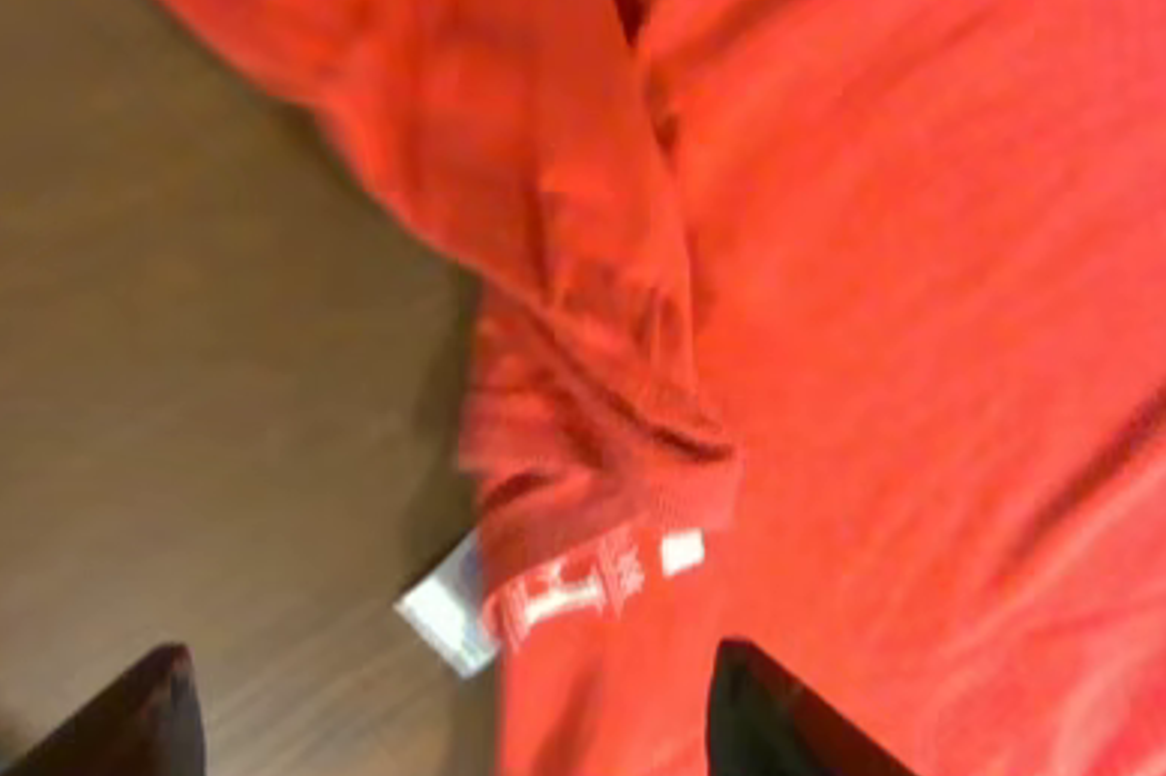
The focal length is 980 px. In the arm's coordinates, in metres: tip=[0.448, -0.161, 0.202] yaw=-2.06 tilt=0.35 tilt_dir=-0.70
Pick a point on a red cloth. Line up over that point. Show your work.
Red cloth: at (888, 109)
Spot straight below the gripper: (406, 380)
Error right in the picture ≈ 0.149 m
Error up in the picture ≈ 0.085 m
Picture right, in the arm's axes = (cos(yaw), sin(yaw)) = (cos(-2.06), sin(-2.06)) = (-0.470, -0.883)
Picture up, in the arm's axes = (-sin(yaw), cos(yaw)) = (0.883, -0.470)
Move = error right × picture right + error up × picture up = 0.149 × (-0.470, -0.883) + 0.085 × (0.883, -0.470) = (0.005, -0.172) m
New position = tip + move = (0.448, -0.161) + (0.005, -0.172) = (0.453, -0.333) m
Distance to move = √(0.005² + (-0.172)²) = 0.172 m
Lined up already (within 0.02 m)? 0.172 ≥ 0.02, so no
